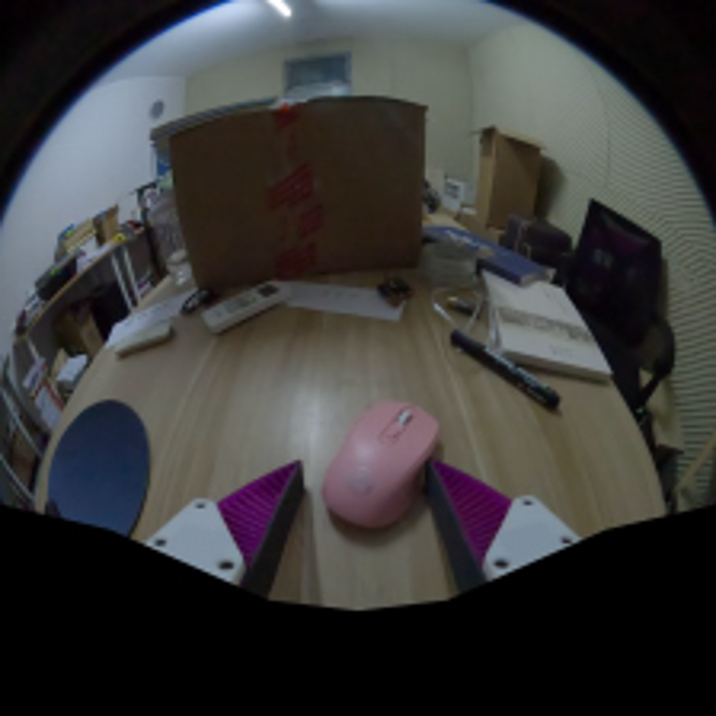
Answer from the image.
**Question:** From this vantage point, how far off is point <266, 513>?
**Answer:** 0.102 meters

**Question:** which of point <158, 362> and the pink computer mouse at pixel <381, 465> does the camera see from farther away
**Answer:** point <158, 362>

**Question:** Along the viewing direction, how far away is the large cardboard box at pixel <295, 183>?
**Answer:** 0.356 meters

**Question:** In this picture, how far from the camera is the round wooden table at pixel <289, 385>?
**Answer:** 0.275 meters

**Question:** Does point <228, 254> lie farther from the camera than the book at pixel <551, 327>?
**Answer:** yep

**Question:** What's the distance to the keyboard at pixel <244, 305> from the camera position?
**Answer:** 0.366 meters

